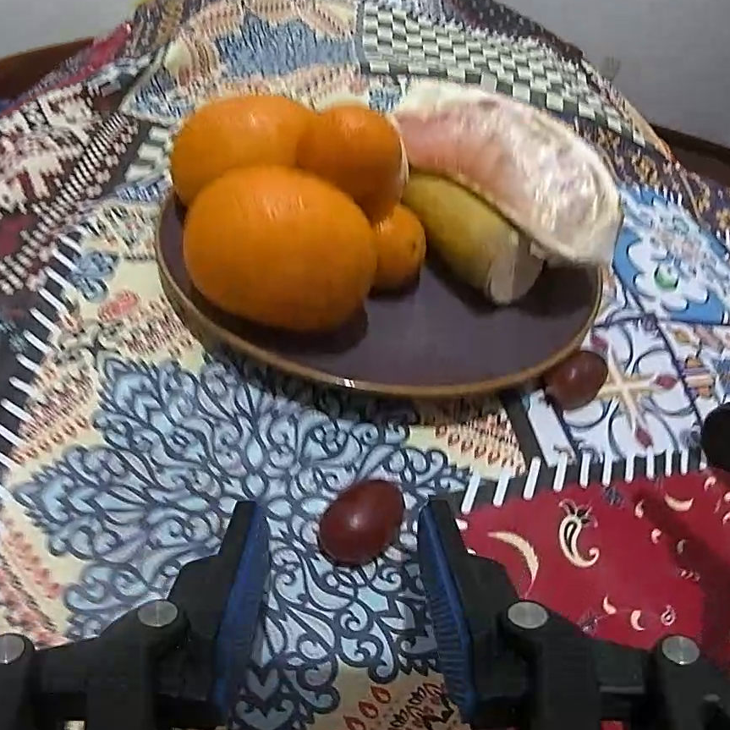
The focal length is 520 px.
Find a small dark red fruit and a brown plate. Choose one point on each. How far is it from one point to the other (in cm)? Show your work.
Small dark red fruit: pixel (360, 524), depth ≈ 13.3 cm
Brown plate: pixel (426, 341), depth ≈ 18.9 cm
Gap in the image plane ≈ 5.9 cm
Depth gap = 18.9 - 13.3 = 5.6 cm
Distance = sqrt(gap in the image plane^2 + depth gap^2) = sqrt(5.9^2 + 5.6^2) = 8.1 cm
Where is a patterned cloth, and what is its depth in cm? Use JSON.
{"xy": [22, 447], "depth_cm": 14.2}
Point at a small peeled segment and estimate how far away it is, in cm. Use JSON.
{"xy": [511, 154], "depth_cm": 18.4}
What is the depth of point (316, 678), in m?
0.117
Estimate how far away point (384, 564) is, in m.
0.140
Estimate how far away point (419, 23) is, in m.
0.437
